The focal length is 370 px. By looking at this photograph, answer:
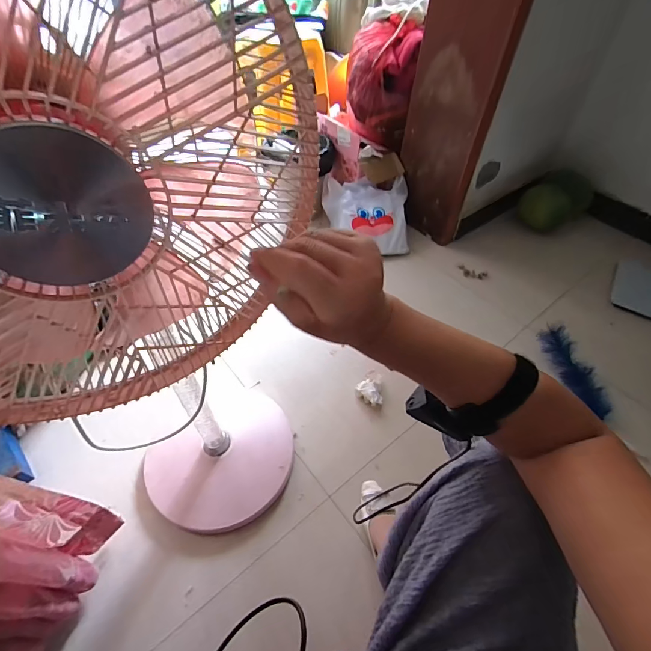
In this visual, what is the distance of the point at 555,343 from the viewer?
3.705ft

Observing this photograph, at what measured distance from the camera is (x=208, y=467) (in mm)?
793

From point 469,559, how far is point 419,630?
101mm

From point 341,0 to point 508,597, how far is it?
2.64 metres

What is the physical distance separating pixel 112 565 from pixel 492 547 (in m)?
0.74

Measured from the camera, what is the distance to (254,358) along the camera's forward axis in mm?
1021

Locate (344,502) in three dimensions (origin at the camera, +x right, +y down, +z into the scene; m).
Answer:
(0.042, 0.399, 0.813)

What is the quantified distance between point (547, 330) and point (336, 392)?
2.322ft

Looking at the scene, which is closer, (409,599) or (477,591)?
(477,591)

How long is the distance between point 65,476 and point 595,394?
142.1 cm

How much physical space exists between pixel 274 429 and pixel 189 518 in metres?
0.25

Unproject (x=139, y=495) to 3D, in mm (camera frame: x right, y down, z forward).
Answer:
(-406, 373, 792)

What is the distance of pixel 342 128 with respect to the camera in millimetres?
1381

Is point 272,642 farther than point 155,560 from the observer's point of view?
No

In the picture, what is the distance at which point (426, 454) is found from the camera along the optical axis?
2.827 feet

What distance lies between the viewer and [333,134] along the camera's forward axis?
1431 millimetres

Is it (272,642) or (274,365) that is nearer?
(272,642)

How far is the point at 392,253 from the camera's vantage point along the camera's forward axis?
144.1cm

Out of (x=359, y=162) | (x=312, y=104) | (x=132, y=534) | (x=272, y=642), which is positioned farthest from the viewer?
(x=359, y=162)

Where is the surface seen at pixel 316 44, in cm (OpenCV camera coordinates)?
(-3.7, -115.7, 153.4)

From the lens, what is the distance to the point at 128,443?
91.0cm

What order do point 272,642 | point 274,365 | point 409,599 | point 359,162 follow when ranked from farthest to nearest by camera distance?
point 359,162 → point 274,365 → point 272,642 → point 409,599

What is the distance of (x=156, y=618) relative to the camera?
659mm
